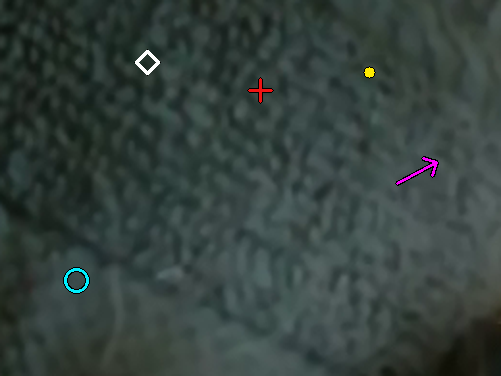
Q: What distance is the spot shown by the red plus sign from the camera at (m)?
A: 0.103 metres
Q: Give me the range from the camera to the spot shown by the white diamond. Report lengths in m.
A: 0.100 metres
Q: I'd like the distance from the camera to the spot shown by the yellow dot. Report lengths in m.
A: 0.106 metres
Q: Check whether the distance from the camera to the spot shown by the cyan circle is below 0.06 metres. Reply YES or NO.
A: NO
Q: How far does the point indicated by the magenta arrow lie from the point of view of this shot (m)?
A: 0.109 metres
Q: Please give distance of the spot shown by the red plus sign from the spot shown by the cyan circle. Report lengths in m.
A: 0.023 metres
